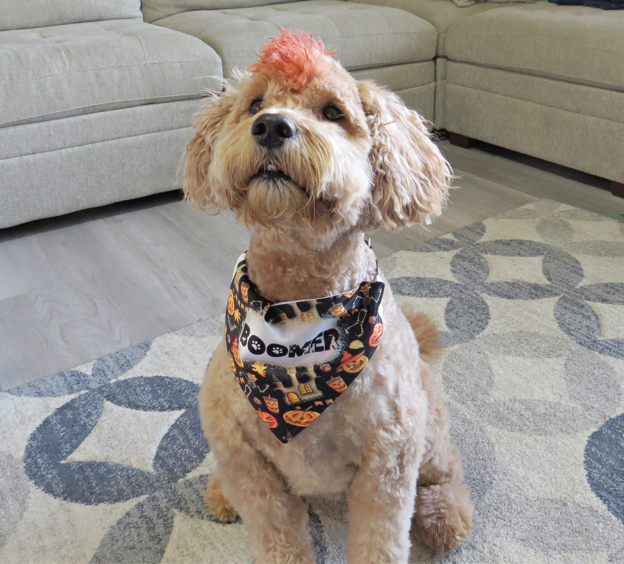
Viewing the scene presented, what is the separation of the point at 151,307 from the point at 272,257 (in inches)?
40.3

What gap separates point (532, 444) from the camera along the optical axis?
1293mm

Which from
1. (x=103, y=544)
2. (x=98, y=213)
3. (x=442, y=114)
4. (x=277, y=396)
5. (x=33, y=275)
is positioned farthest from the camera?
(x=442, y=114)

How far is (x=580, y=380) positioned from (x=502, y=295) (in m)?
0.43

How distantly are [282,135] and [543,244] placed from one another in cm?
161

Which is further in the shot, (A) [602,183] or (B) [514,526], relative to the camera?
(A) [602,183]

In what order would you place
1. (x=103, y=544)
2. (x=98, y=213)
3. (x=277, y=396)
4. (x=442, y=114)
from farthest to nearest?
(x=442, y=114) > (x=98, y=213) > (x=103, y=544) > (x=277, y=396)

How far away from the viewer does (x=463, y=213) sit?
7.90 feet

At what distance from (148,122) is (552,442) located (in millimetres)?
1884

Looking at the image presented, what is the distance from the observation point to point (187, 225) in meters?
2.38

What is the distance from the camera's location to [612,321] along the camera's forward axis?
1681 mm

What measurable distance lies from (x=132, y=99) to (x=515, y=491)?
6.36ft

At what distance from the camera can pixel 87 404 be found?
4.70 ft

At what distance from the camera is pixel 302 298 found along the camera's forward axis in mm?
932

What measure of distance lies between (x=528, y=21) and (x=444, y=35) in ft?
1.72

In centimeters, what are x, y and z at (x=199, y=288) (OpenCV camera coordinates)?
(-37, 2, 193)

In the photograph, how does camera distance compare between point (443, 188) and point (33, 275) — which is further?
point (33, 275)

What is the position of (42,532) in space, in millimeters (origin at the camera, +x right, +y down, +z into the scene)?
(-517, 481, 1124)

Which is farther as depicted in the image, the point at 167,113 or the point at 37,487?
the point at 167,113

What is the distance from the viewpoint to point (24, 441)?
133cm

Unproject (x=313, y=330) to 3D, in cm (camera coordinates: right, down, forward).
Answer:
(0, 8, 91)

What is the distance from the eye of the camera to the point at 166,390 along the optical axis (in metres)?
1.47

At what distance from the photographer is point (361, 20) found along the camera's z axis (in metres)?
2.77
